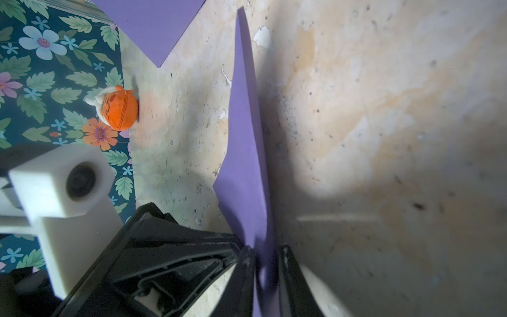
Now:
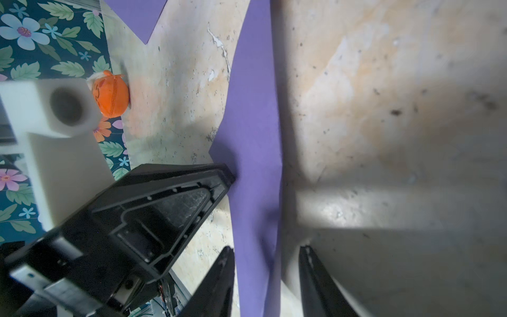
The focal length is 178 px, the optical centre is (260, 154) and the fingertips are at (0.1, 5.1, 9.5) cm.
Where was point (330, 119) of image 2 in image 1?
[345, 192]
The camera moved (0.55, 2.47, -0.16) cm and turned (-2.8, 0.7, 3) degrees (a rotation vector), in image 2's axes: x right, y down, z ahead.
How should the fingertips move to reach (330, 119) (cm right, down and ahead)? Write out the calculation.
In image 1: (345, 192)
Lens distortion: small
Corrected for the turn = (345, 192) rotated by (2.8, -0.7, -3) degrees = (343, 178)
Shift in y = 178 - 119 = 59 px
Pixels from centre = 178 - 154 = 24 px
Depth = (focal length * move down - pixels from centre * move ahead) / shift = (178 * 2.47 - 24 * (-0.16)) / 59 = (439.66 - (-3.84)) / 59 = 443.5 / 59 = 7.5 cm
Right of the camera = (x - centre x) * depth / focal length = (330 - 260) * 7.5 / 178 = 2.9 cm
Down from the camera = (y - centre y) * depth / focal length = (119 - 154) * 7.5 / 178 = -1.5 cm
From the fingertips = (right, down, depth) - fingertips = (2.9, -1.5, 7.5) - (0.1, 5.1, 9.5) = (2.8, -6.6, -2.0) cm
Would closing now pinch that exact spot? no
